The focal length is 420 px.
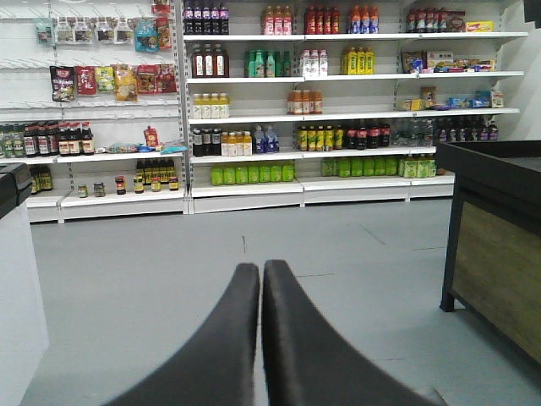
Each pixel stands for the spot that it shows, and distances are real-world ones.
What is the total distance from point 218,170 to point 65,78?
1.305 metres

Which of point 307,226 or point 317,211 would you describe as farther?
point 317,211

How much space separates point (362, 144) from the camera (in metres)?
3.368

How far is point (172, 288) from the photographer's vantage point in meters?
2.069

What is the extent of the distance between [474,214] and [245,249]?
130.8cm

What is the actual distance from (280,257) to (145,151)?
54.21 inches

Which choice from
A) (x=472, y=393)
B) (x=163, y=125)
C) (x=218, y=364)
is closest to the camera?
(x=218, y=364)

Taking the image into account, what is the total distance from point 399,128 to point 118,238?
7.957 feet

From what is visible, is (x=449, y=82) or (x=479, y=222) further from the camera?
(x=449, y=82)

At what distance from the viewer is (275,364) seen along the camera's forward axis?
85 millimetres

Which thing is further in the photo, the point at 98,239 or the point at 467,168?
the point at 98,239

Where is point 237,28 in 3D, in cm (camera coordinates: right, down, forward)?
(-18.7, -121.2, 323.1)

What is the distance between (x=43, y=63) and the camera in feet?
10.234

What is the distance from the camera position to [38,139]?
3014 millimetres

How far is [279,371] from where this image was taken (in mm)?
78

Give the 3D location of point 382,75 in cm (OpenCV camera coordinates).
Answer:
(92.4, -84.7, 323.3)

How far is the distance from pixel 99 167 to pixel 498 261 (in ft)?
9.351

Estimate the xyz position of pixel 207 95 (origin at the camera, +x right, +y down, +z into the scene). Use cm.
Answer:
(-40.0, -66.3, 306.2)

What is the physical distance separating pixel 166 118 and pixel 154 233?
1032 mm

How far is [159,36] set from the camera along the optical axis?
3191 millimetres

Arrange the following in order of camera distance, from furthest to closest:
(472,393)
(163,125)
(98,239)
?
(163,125) → (98,239) → (472,393)

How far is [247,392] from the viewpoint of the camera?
0.231 ft

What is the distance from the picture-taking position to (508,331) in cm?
147.2
